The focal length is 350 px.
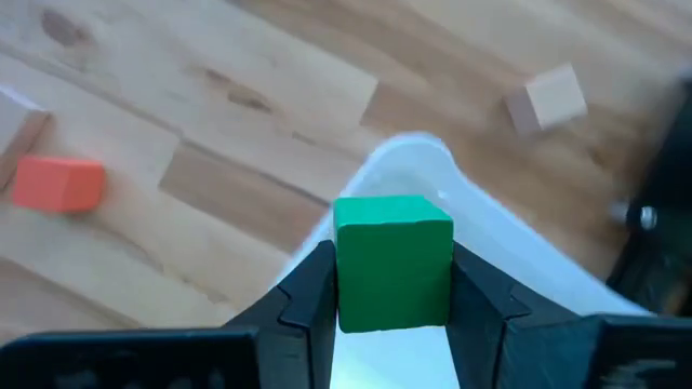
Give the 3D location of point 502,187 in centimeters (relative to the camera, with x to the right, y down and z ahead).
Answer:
(10.4, -0.5, 24.4)

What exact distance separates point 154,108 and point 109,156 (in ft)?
0.148

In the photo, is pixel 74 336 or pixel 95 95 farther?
pixel 95 95

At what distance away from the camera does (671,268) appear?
22.1cm

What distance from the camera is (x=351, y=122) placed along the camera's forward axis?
24.1cm

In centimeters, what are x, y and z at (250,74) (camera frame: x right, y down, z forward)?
(-7.0, -8.2, 23.9)

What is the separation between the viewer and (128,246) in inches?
9.54

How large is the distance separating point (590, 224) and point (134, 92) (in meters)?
0.330

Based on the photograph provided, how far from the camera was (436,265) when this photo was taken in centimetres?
8.8

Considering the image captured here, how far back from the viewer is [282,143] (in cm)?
24.1

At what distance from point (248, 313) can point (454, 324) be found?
1.95 inches

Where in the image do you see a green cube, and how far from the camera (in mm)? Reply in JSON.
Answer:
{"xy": [394, 259], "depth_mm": 87}

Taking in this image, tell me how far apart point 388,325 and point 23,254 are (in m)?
0.283

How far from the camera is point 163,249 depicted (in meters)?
0.243

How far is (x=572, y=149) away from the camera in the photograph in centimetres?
24.3

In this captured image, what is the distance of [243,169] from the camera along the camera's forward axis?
0.242m

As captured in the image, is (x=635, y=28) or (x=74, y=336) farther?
(x=635, y=28)

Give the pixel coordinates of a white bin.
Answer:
(475, 233)

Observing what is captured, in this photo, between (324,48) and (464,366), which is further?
(324,48)
